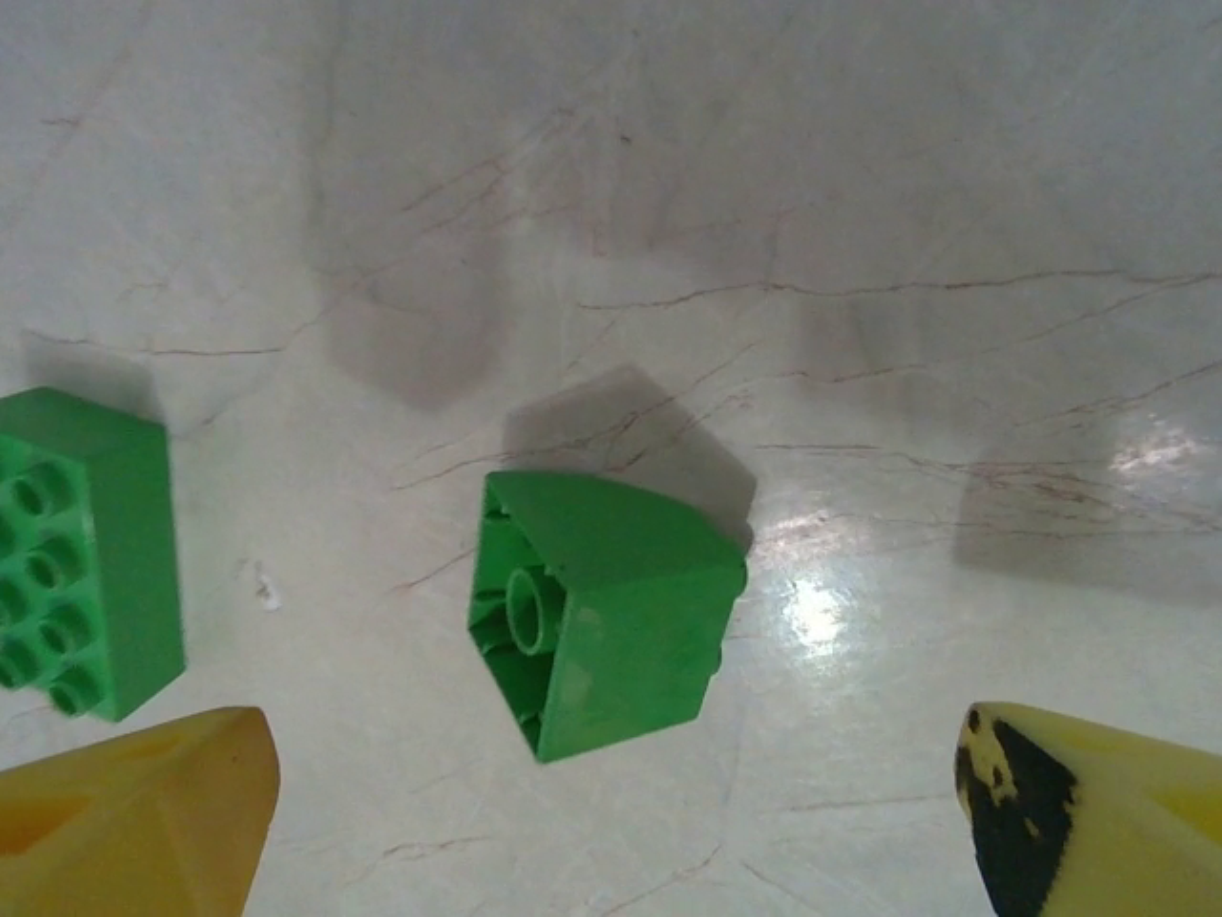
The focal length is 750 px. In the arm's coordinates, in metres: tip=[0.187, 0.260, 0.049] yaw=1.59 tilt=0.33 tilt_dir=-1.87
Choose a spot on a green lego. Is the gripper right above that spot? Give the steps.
Green lego: at (90, 629)
Going straight down, the gripper lands at: (645, 674)
Gap right in the image: about -0.115 m
Gap up in the image: about -0.016 m, after correcting for the viewing angle (in raw pixels, the point is above the landing spot)
Image right, in the arm's axes = (cos(yaw), sin(yaw)) = (cos(1.59), sin(1.59)) = (-0.019, 1.000)
Image up, in the arm's axes = (-sin(yaw), cos(yaw)) = (-1.000, -0.019)
Move = gap right * image right + gap up * image up = -0.115 * (-0.019, 1.000) + (-0.016) * (-1.000, -0.019) = (0.018, -0.115) m
Goal = tip + move = (0.187, 0.260) + (0.018, -0.115) = (0.205, 0.145) m
Distance to move = sqrt(0.018^2 + (-0.115)^2) = 0.116 m
Lined up (within 0.02 m)? 0.116 >= 0.02, so no
